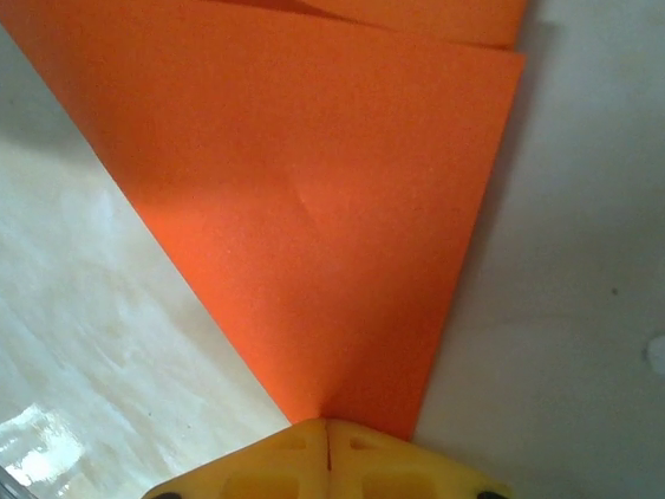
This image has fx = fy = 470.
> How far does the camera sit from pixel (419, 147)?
Estimated at 6.1 cm.
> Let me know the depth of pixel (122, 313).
About 11.8 cm from the camera.
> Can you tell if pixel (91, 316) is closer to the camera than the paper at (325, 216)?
No.
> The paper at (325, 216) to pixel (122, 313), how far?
Around 7.4 cm.
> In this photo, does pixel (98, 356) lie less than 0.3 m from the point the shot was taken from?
Yes.
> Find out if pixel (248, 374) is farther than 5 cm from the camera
Yes.
